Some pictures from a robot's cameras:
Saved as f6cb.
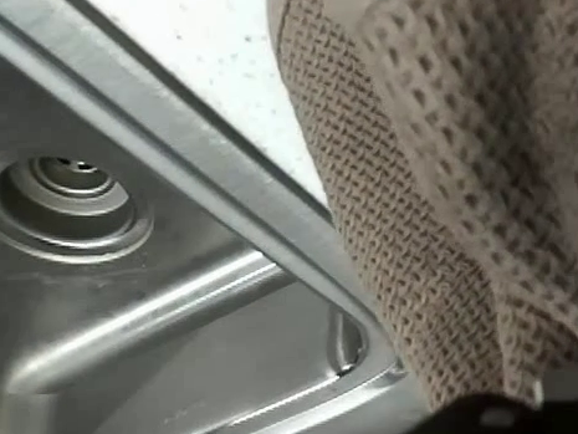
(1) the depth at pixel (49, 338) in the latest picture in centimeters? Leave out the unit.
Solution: 75.0
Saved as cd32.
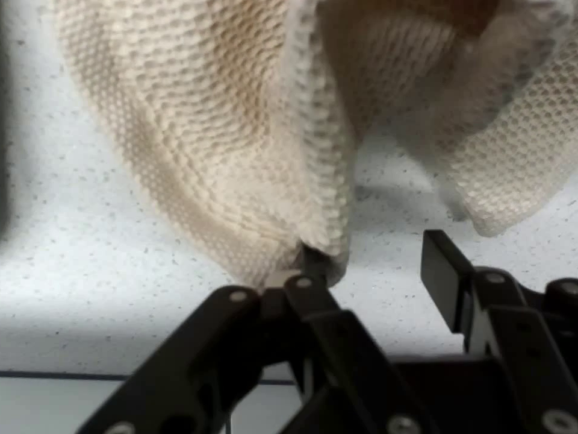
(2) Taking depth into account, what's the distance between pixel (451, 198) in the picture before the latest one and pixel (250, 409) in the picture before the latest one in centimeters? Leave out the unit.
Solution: 50.0
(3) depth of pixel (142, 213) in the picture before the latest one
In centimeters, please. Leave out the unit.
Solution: 64.9
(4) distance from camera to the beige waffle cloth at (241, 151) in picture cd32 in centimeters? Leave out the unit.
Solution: 15.8
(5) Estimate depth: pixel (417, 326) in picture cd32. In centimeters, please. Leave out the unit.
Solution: 30.4
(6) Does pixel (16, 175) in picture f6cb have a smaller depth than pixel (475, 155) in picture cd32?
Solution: No
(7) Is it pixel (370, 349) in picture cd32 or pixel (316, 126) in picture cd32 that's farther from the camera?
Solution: pixel (316, 126) in picture cd32
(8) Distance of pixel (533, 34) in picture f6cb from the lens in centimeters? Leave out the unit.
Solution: 14.8
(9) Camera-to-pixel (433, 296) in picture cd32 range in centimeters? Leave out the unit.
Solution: 16.0
